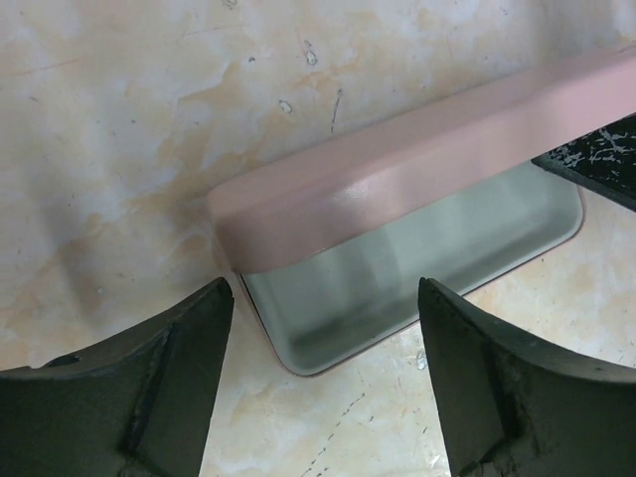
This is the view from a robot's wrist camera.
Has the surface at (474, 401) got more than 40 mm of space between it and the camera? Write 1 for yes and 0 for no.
1

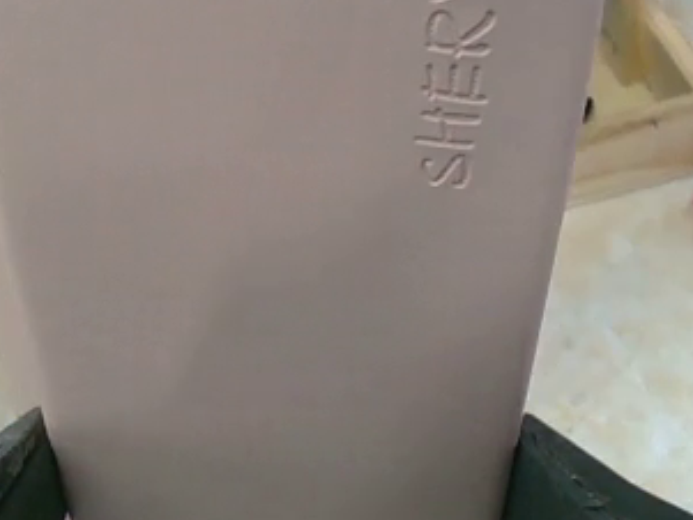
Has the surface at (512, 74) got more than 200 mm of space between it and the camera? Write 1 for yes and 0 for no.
0

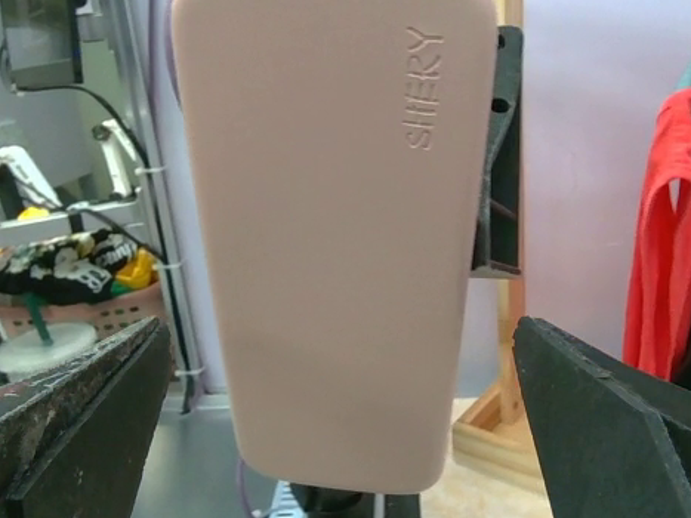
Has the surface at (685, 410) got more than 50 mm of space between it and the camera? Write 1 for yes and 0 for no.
1

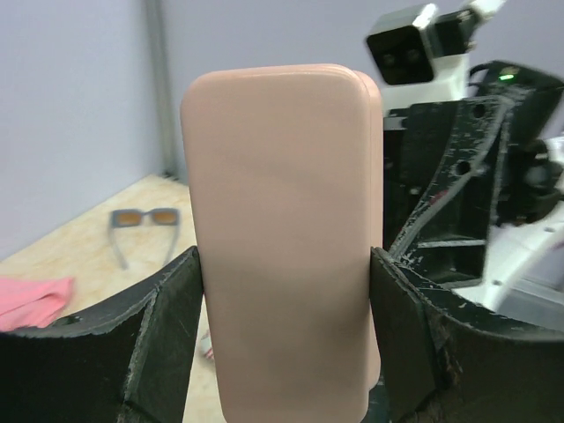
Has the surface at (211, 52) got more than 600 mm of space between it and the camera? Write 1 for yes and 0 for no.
1

